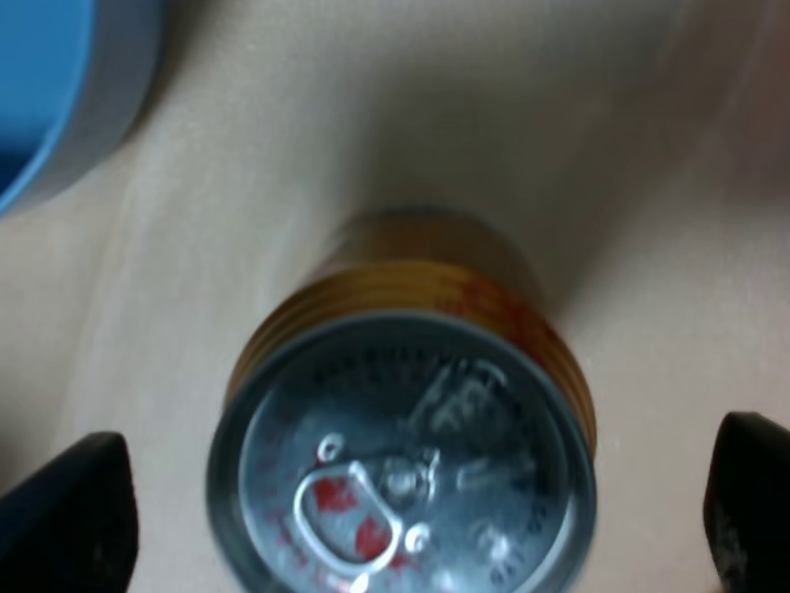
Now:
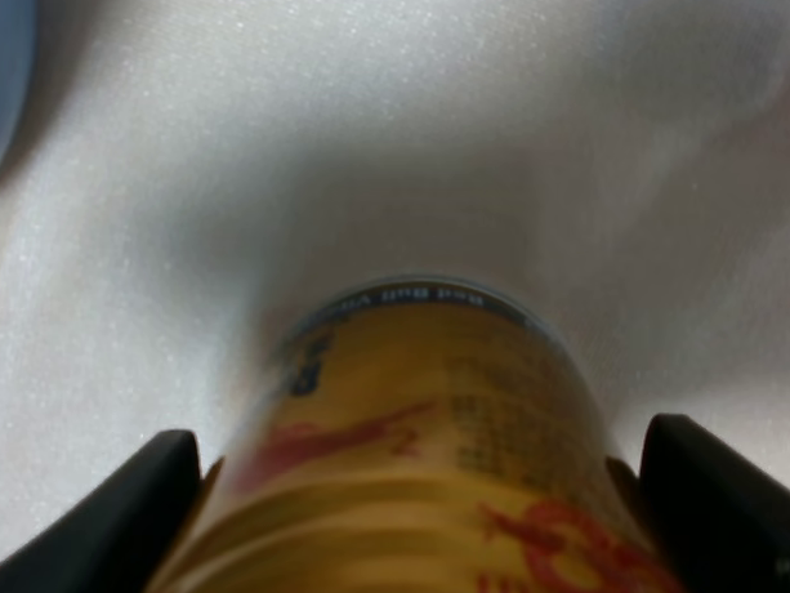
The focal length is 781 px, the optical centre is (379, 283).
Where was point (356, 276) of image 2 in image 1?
[378, 201]
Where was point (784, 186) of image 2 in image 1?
[680, 131]
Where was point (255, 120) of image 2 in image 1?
[308, 89]
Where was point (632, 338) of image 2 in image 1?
[576, 244]
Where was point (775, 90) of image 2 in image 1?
[670, 63]
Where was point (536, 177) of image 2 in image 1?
[505, 127]
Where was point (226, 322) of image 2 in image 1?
[285, 237]
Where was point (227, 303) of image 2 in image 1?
[286, 222]
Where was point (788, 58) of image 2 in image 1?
[678, 40]
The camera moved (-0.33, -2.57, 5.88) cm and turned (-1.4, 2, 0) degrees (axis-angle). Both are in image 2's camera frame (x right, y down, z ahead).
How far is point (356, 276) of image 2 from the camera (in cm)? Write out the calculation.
Same point in image 1: (378, 201)
Lens distortion: small
With the camera's turn undone = (378, 201) rotated by (1.4, -2, 0) degrees = (351, 182)
Disparity in y = 182 - 276 = -94 px
Pixels from centre = 182 - 283 = -101 px
Depth = (focal length * move down - pixels from centre * move ahead) / disparity = (781 * (-2.57) - (-101) * 5.88) / (-94) = (-2007.17 - (-593.88)) / (-94) = -1413.29 / (-94) = 15.0 cm
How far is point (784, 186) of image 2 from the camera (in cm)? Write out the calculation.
Same point in image 1: (680, 131)
Lens distortion: small
With the camera's turn undone = (680, 131) rotated by (1.4, -2, 0) degrees = (651, 113)
Disparity in x = 651 - 784 = -133 px
Pixels from centre = 651 - 379 = 272 px
Depth = (focal length * move right - pixels from centre * move ahead) / disparity = (781 * (-0.33) - 272 * 5.88) / (-133) = (-257.73 - 1599.36) / (-133) = -1857.09 / (-133) = 14.0 cm
